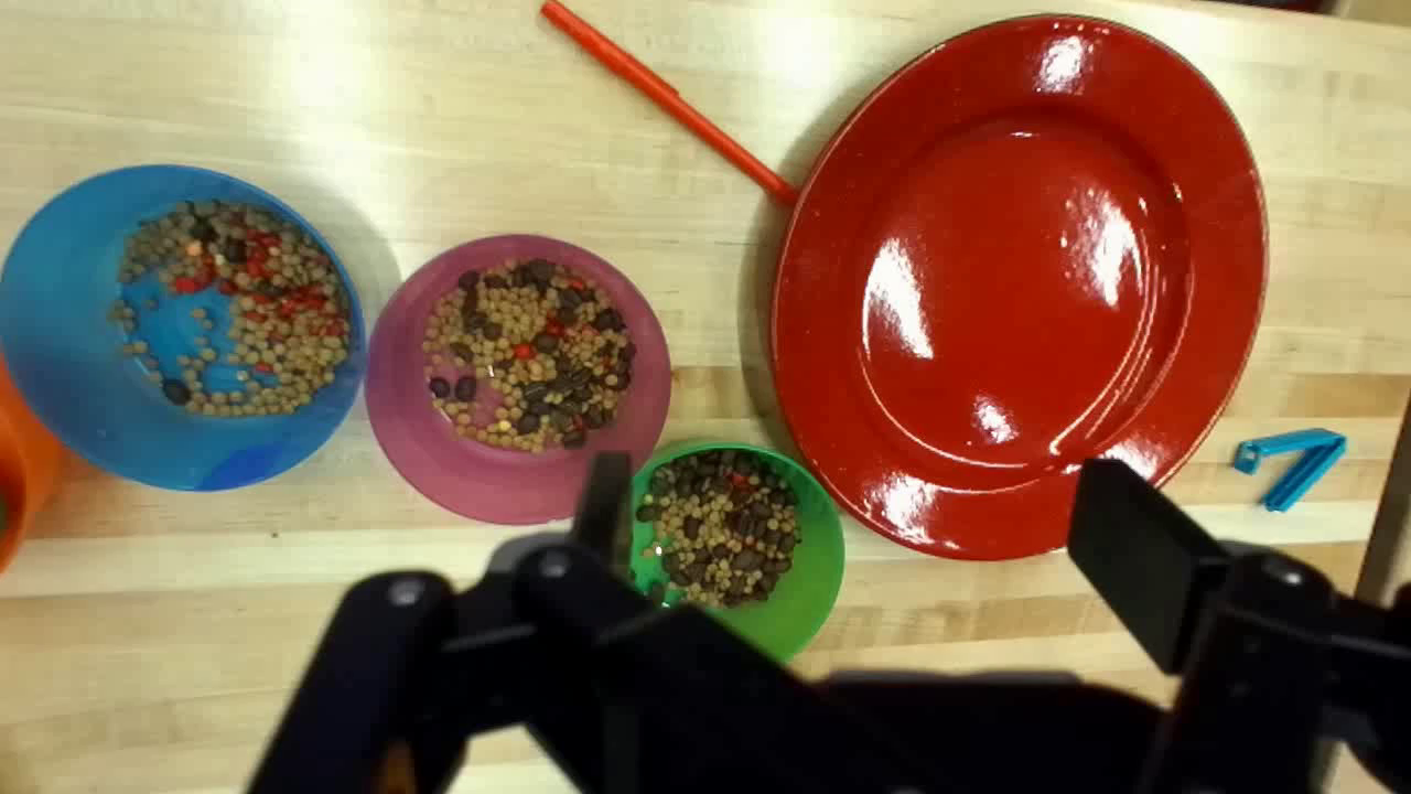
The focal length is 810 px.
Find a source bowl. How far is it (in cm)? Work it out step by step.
Pixel: (66, 332)
Endpoints: (183, 167), (183, 491)
Span in the image = 491 - 167 = 324 px
Actual span ≈ 12.0 cm
Depth = focal length × actual span / span in the image = 810 × 12.0 / 324 = 30.0 cm
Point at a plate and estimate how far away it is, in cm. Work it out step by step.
Pixel: (1014, 298)
Endpoints: (787, 425), (1247, 143)
Span in the image = √((1247 - 787)² + (425 - 143)²) = 540 px
Actual span ≈ 25.1 cm
Depth = focal length × actual span / span in the image = 810 × 25.1 / 540 = 37.6 cm
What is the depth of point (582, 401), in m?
0.36
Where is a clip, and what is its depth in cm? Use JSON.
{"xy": [1300, 441], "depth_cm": 44.2}
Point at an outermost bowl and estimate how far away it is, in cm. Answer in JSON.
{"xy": [32, 447], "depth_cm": 29.9}
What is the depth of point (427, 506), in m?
0.37
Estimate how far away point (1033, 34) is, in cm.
34.2
